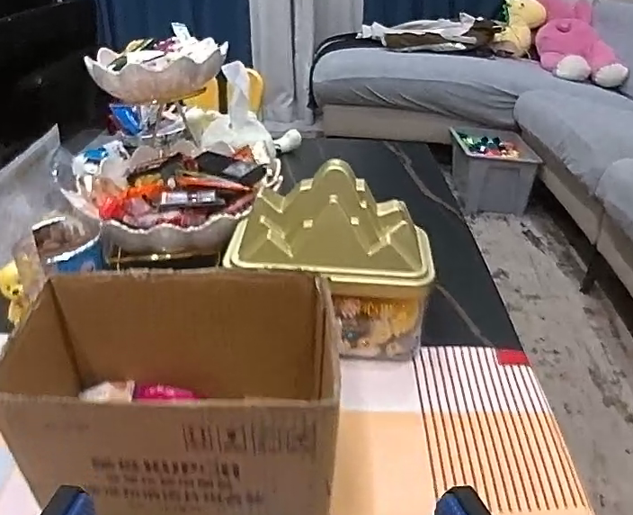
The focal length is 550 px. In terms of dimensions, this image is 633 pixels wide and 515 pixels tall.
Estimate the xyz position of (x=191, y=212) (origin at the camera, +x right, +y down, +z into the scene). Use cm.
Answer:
(-14.8, -5.5, 65.4)

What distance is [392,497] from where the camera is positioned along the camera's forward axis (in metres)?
0.425

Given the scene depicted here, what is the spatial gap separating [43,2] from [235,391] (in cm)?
276.7

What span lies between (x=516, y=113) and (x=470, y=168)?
1.101ft

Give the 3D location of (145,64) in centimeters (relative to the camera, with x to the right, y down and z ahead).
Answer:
(-20.6, -24.6, 64.0)

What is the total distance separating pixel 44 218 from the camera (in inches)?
26.28

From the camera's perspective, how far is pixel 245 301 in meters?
0.448

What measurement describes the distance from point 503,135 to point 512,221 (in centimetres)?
37.6

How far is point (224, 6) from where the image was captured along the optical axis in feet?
8.109

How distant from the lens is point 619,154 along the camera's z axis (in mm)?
1275

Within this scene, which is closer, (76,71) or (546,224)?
(546,224)

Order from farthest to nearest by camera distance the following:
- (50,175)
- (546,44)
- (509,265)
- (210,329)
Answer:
1. (546,44)
2. (509,265)
3. (50,175)
4. (210,329)

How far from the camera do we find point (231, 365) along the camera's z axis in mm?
481

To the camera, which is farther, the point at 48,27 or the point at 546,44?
the point at 546,44

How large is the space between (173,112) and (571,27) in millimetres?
1921

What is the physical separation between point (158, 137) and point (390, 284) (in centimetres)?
67.8

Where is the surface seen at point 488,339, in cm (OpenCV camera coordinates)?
(20.0, 9.0, 61.5)

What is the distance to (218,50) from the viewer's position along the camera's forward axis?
2.275 ft

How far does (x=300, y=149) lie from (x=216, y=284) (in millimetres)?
747

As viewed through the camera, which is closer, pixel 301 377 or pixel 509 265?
pixel 301 377

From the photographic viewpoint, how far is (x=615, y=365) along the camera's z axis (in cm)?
117.4

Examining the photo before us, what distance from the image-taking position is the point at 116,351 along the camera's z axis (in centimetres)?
46.7

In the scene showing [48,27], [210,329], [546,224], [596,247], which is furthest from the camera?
[48,27]
